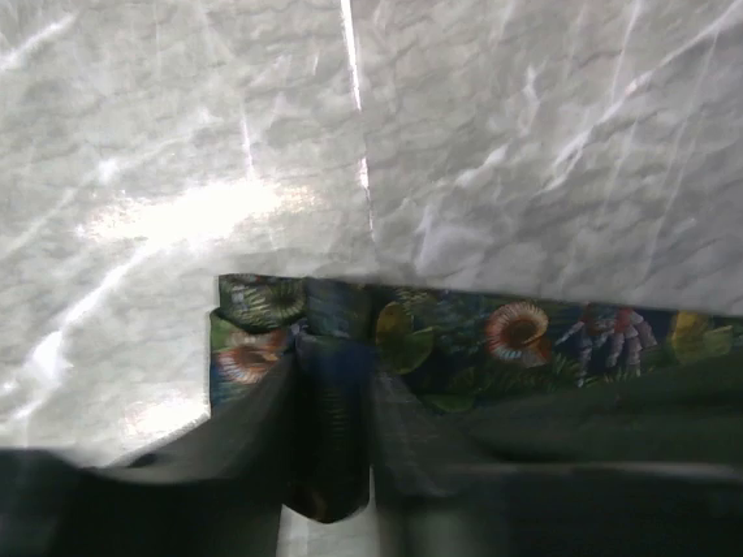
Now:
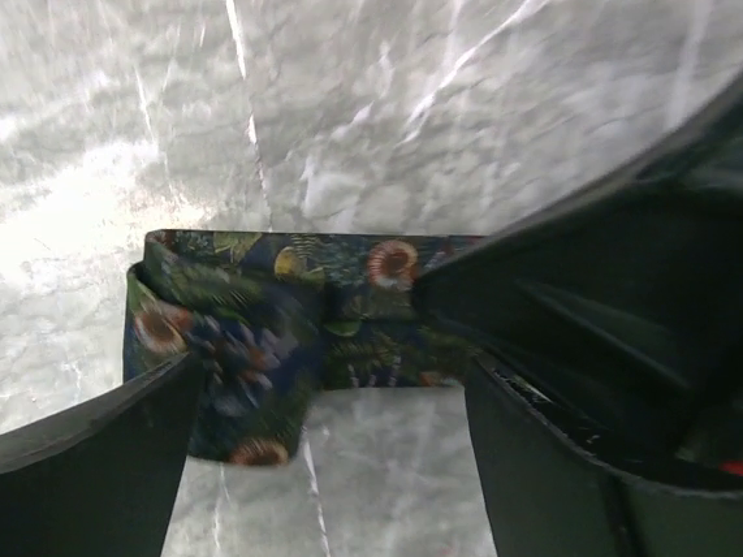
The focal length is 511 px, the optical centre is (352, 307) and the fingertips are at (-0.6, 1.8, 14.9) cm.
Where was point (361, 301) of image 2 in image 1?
[475, 373]
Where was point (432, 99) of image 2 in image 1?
[587, 137]
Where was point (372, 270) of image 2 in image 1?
[492, 337]
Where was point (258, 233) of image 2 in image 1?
[359, 285]
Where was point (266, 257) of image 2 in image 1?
[366, 311]
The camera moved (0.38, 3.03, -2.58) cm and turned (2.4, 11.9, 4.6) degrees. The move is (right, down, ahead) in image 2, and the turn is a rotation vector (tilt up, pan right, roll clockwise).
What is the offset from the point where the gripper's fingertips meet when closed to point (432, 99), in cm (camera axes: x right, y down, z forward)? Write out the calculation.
Match in image 1: (587, 137)
Lens distortion: small
Without the rotation = (587, 137) rotated by (-2.4, -11.9, -4.6) degrees = (454, 158)
Shift in y = 158 − 99 = 59 px
Pixels from centre = 158 − 307 = -149 px
Depth = (focal length × move down − pixels from centre × move ahead) / shift = (511 × 3.03 − (-149) × (-2.58)) / 59 = (1548.33 − 384.42) / 59 = 1163.91 / 59 = 19.7 cm
Right of the camera = (x − centre x) × depth / focal length = (432 − 352) × 19.7 / 511 = 3.1 cm
Down from the camera = (y − centre y) × depth / focal length = (99 − 307) × 19.7 / 511 = -8.0 cm
Offset = (right, down, depth) − fingertips = (3.1, -8.0, 19.7) − (-0.6, 1.8, 14.9) = (3.7, -9.8, 4.8) cm
If I closed now, would that point be between the fingertips? no
